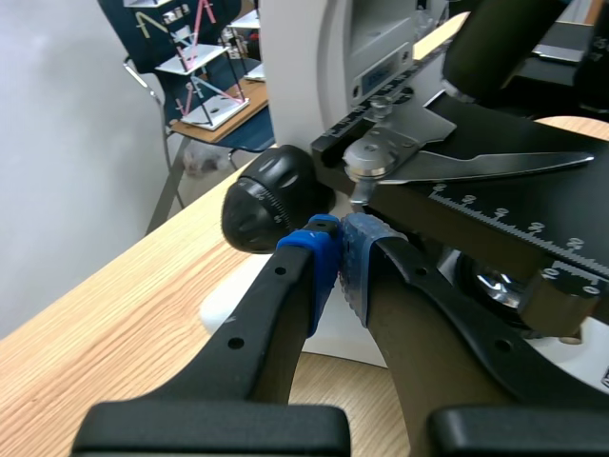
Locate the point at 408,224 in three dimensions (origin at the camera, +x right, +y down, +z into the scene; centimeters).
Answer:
(3.4, -0.4, 12.6)

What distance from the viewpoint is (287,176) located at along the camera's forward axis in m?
0.195

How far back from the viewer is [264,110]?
1.111 metres

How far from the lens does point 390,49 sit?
0.579 feet

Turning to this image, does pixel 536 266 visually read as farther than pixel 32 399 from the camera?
No

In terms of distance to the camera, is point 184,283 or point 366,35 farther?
point 184,283

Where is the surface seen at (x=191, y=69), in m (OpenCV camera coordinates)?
(-0.290, -0.417, 0.932)

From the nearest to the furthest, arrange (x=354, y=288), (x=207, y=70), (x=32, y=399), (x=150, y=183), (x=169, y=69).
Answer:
(x=354, y=288) < (x=32, y=399) < (x=169, y=69) < (x=207, y=70) < (x=150, y=183)

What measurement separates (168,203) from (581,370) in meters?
1.394

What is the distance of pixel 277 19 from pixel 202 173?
135.1 centimetres

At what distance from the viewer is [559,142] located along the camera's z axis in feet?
0.393

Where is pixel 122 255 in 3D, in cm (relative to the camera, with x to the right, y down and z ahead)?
(-19.4, 2.1, 39.0)

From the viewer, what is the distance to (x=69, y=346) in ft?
1.073

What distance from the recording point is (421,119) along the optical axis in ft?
0.456

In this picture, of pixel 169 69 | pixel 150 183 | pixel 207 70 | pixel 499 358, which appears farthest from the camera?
pixel 150 183

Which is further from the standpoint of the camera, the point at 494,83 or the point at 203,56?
the point at 203,56

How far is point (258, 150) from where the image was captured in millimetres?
988

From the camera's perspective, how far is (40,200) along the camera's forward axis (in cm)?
102.7

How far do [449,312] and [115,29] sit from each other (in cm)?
109.5

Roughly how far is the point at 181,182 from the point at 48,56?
1.827ft

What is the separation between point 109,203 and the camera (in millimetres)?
1210

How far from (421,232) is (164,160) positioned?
1.414m

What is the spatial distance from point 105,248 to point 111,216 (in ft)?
0.353
